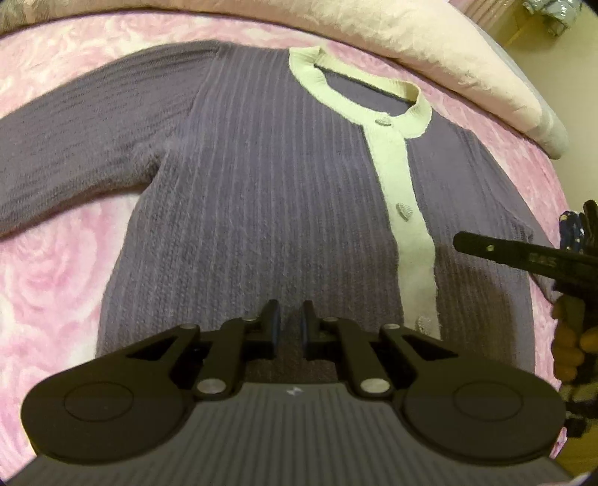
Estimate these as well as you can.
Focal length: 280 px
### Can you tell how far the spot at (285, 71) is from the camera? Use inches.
9.7 inches

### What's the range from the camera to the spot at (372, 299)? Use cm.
18.2 centimetres

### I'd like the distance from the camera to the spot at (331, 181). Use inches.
8.3 inches

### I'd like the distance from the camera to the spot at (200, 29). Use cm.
26.6 centimetres

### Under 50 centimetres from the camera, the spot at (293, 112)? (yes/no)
Yes

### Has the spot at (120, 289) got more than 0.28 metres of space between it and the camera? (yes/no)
No

